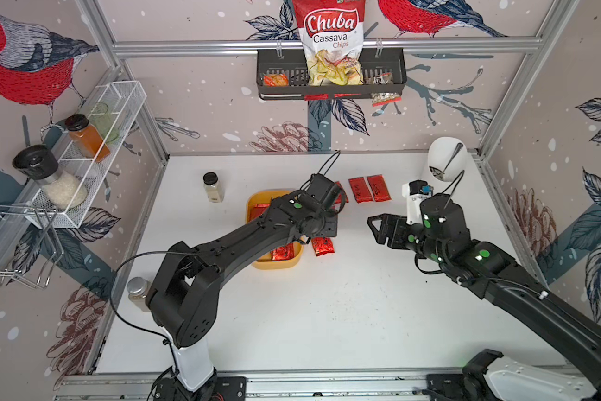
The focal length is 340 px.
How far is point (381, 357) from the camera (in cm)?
81.4
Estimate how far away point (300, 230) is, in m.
0.62
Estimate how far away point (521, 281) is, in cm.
50.2
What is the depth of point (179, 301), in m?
0.48
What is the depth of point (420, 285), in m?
0.91
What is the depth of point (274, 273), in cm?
93.2
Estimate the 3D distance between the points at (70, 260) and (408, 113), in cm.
108.4
